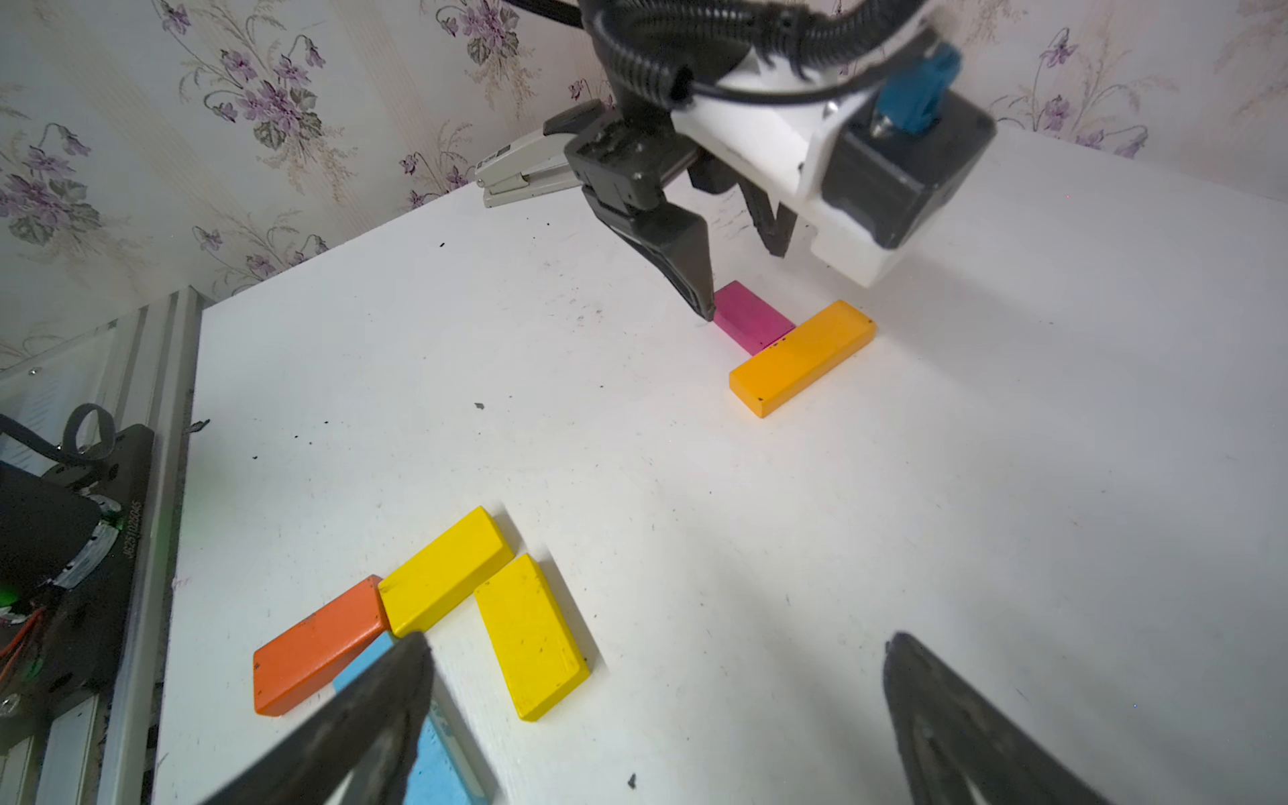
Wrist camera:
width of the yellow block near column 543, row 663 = 3.3 cm.
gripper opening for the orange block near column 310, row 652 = 3.1 cm.
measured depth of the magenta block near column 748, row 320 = 29.7 cm.
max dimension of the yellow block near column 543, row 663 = 6.1 cm.
